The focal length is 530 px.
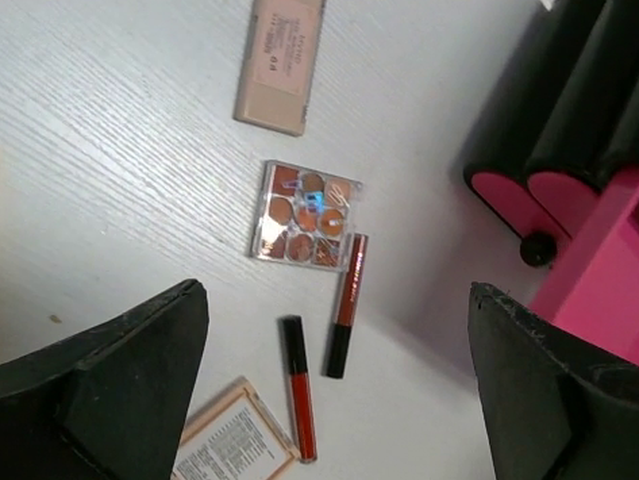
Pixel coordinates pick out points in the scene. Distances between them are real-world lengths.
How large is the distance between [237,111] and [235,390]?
0.18 m

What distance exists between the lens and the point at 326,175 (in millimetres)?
369

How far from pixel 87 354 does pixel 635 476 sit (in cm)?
8.4

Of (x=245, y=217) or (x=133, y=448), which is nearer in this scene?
(x=133, y=448)

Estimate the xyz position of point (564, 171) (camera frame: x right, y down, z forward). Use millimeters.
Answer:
(160, -45, 335)

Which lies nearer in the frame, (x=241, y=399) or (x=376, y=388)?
(x=241, y=399)

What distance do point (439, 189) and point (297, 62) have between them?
154mm

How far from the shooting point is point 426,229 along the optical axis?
418mm

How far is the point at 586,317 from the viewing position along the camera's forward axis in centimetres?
33.5

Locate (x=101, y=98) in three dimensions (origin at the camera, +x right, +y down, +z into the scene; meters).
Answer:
(-0.121, -0.079, 0.303)

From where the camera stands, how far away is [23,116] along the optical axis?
0.29 m

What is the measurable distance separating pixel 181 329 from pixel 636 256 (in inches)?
12.85

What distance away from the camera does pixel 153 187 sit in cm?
31.9

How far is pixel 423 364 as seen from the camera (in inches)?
16.75

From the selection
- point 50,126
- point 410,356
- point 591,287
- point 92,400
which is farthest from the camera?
point 410,356

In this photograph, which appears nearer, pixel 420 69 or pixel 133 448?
pixel 133 448

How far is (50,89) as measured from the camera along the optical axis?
291 mm

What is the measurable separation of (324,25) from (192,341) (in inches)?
11.34

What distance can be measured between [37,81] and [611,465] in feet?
1.02

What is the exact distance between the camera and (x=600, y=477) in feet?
0.22

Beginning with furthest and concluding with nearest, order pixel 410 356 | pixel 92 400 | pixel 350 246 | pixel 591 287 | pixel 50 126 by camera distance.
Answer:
pixel 410 356 → pixel 350 246 → pixel 591 287 → pixel 50 126 → pixel 92 400

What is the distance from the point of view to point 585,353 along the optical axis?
0.09 meters

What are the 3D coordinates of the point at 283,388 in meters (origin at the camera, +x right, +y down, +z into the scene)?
(-0.025, 0.102, 0.367)
